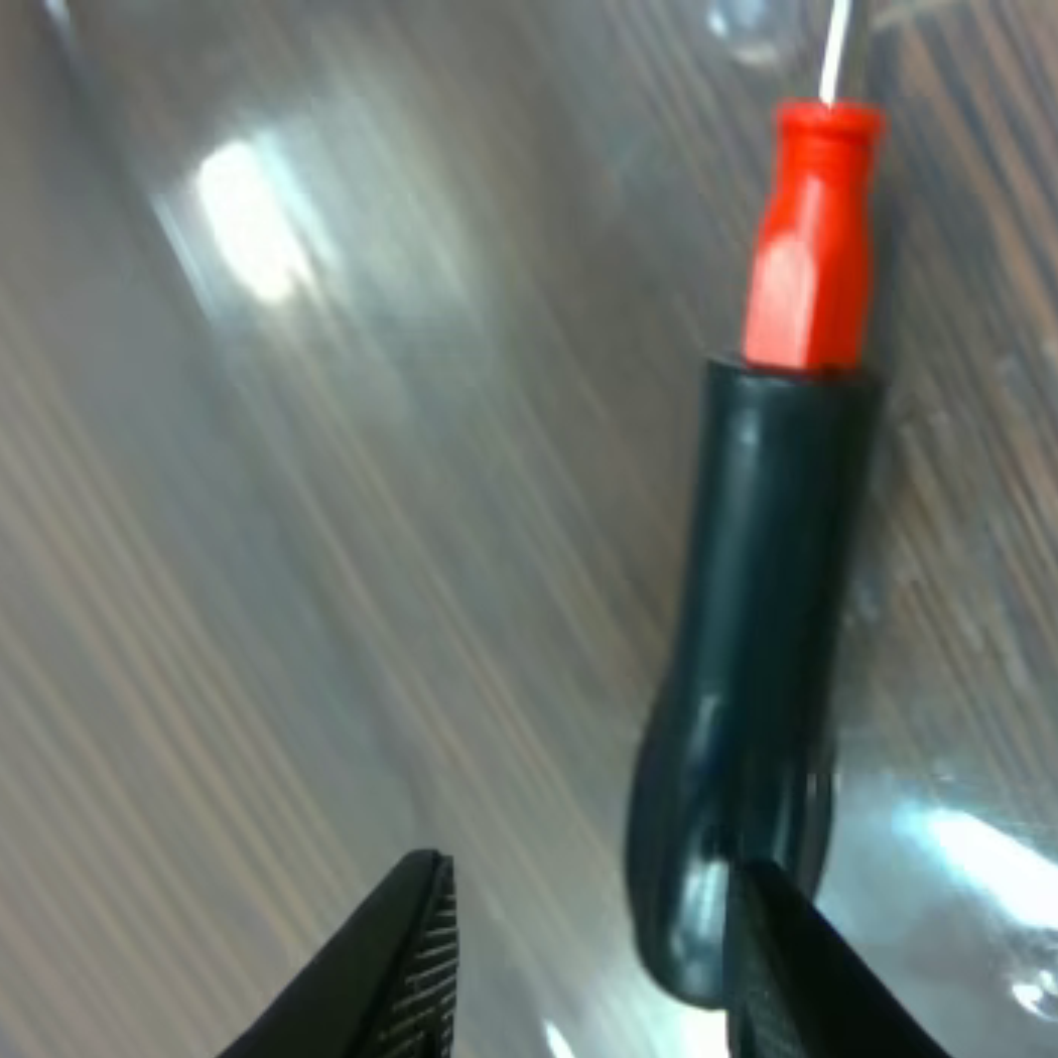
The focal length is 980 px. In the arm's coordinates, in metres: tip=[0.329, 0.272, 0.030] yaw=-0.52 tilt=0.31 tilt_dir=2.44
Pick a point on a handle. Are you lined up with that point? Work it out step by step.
Handle: at (733, 766)
Going straight down, the gripper lands at: (645, 781)
Error right in the image ≈ 0.010 m
Error up in the image ≈ 0.005 m
Image right, in the arm's axes = (cos(yaw), sin(yaw)) = (cos(-0.52), sin(-0.52)) = (0.868, -0.497)
Image up, in the arm's axes = (-sin(yaw), cos(yaw)) = (0.497, 0.868)
Move = error right × image right + error up × image up = 0.010 × (0.868, -0.497) + 0.005 × (0.497, 0.868) = (0.011, -0.001) m
Target = tip + move = (0.329, 0.272) + (0.011, -0.001) = (0.340, 0.271) m
Length of the move = √(0.011² + (-0.001)²) = 0.011 m
Lined up (within 0.02 m)? 0.011 < 0.02, so yes
